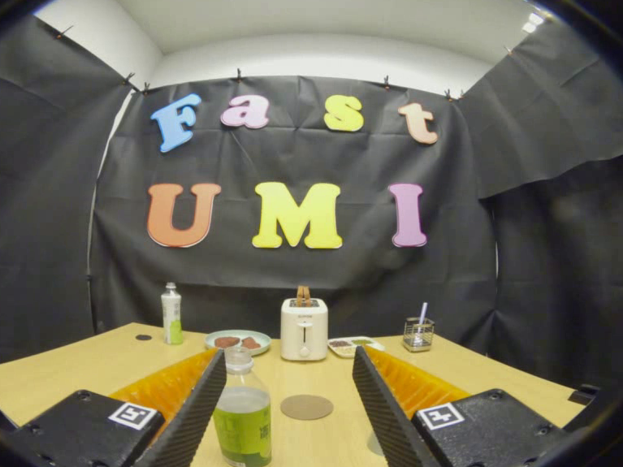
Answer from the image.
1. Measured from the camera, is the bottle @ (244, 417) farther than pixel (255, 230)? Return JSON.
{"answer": false}
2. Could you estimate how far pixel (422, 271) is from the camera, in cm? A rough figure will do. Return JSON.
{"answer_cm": 94}
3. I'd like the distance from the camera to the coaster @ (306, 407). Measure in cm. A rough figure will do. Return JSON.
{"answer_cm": 34}
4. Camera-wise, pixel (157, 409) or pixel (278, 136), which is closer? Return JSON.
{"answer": "pixel (157, 409)"}
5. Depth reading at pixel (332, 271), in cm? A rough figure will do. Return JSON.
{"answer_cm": 92}
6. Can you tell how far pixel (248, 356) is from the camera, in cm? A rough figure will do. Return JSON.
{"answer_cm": 20}
